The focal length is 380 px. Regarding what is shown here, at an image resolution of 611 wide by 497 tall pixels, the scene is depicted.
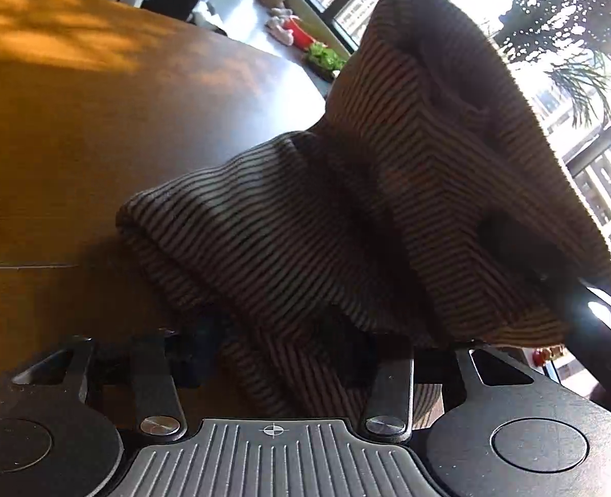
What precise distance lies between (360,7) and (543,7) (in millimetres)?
1448

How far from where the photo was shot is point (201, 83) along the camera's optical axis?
0.910 feet

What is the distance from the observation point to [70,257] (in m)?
0.138

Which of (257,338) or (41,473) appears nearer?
(41,473)

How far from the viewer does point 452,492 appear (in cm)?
4.7

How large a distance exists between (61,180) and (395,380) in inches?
6.48

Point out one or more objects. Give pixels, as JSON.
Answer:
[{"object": "striped knit garment", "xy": [348, 190]}]

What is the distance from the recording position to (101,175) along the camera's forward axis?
17.0cm

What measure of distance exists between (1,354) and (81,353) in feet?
0.185

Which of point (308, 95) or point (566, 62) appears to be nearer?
point (308, 95)

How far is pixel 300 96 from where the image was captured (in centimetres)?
39.1

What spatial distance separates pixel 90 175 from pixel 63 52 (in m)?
0.109

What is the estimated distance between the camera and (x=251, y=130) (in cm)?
28.7

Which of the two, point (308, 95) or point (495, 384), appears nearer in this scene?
point (495, 384)

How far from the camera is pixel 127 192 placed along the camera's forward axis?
0.178 metres

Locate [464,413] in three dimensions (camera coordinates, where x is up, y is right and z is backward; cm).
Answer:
(-3.2, 3.1, -6.5)

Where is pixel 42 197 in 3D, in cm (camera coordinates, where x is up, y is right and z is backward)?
(2.1, -11.7, -14.1)

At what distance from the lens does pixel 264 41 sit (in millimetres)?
1978
